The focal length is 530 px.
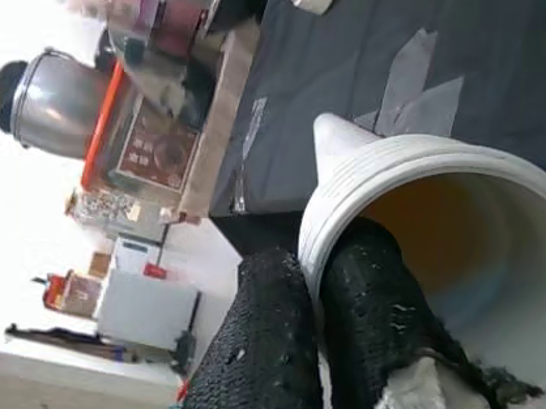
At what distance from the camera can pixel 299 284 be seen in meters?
0.074

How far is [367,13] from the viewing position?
485 mm

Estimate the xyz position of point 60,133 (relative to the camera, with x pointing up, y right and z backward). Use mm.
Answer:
(188, -566, -1414)

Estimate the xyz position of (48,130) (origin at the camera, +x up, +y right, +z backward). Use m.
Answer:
(0.197, -0.594, -1.405)

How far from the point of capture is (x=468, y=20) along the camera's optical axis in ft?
1.019

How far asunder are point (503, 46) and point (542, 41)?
1.06 inches

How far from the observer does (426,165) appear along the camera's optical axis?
0.081 metres

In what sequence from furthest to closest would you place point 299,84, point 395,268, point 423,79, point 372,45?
point 299,84, point 372,45, point 423,79, point 395,268

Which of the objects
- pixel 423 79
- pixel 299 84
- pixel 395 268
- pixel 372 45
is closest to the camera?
pixel 395 268

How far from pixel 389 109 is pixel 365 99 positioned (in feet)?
0.181

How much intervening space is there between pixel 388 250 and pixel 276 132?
584mm

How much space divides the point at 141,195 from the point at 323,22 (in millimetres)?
934

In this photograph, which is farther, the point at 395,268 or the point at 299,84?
the point at 299,84

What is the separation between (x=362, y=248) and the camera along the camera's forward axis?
0.077 metres

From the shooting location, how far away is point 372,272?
71mm

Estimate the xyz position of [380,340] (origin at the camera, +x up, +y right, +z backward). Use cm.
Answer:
(-1.6, 1.3, -6.2)

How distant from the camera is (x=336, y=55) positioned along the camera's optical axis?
53.2cm

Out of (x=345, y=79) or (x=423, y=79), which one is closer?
(x=423, y=79)

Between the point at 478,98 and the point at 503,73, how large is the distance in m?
0.019

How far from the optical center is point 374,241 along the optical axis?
0.260 ft

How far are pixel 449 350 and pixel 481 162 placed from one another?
32 millimetres

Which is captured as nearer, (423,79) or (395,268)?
(395,268)

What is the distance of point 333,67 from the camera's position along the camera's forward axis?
526mm
